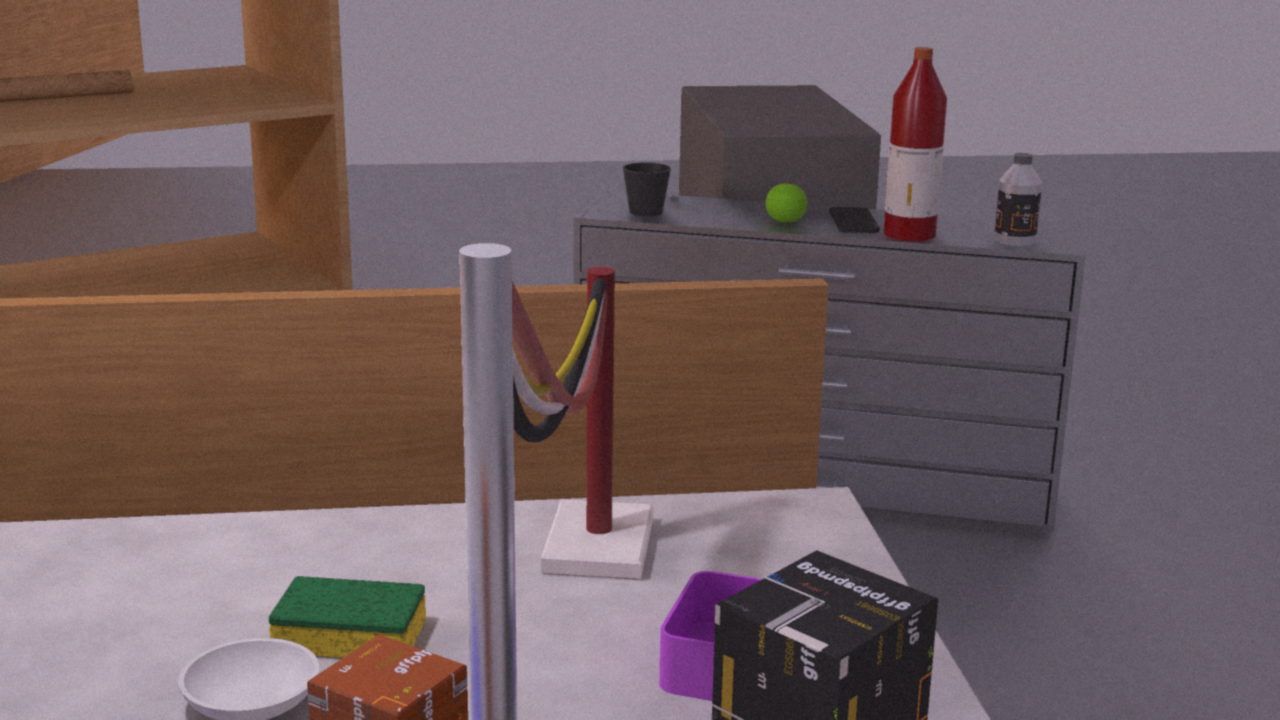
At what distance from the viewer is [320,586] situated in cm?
102.9

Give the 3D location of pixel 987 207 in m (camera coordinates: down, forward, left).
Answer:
(-0.468, 4.844, -1.068)

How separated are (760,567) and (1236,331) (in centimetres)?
296.2

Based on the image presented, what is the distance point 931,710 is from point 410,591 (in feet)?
1.111

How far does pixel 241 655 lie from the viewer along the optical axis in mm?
972

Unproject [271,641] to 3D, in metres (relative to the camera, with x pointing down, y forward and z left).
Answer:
(0.174, 0.974, 0.228)

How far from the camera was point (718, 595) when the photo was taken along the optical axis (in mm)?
1033

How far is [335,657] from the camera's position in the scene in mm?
996

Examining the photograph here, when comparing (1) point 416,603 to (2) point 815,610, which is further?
(1) point 416,603

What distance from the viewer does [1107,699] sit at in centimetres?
221.9

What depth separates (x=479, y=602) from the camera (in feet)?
2.284

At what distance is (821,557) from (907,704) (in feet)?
0.244

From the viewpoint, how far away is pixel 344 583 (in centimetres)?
103.3

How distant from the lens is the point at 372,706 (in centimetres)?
59.0

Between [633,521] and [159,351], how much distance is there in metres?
0.427

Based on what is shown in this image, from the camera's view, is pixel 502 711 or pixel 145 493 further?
pixel 145 493

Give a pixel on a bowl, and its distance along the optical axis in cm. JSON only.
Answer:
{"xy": [248, 679], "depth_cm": 96.3}

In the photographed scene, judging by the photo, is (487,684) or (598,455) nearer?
(487,684)
